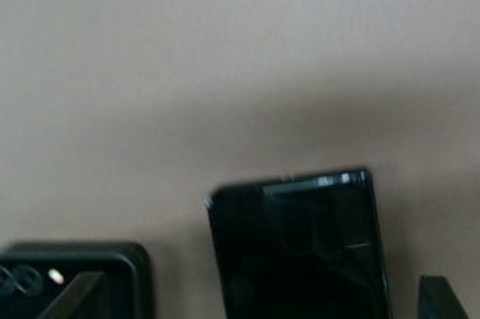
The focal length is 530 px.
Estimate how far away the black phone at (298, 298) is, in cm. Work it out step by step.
Actual size ≈ 6.8 cm
Opposite edges: (226, 309), (386, 286)
Size in the image = √((386 - 226)² + (309 - 286)²) = 162 px
Depth = focal length · actual size / size in the image = 530 · 6.8 / 162 = 22.2 cm
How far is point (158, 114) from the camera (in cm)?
23.0
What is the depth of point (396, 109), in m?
0.222
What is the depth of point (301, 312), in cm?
22.0
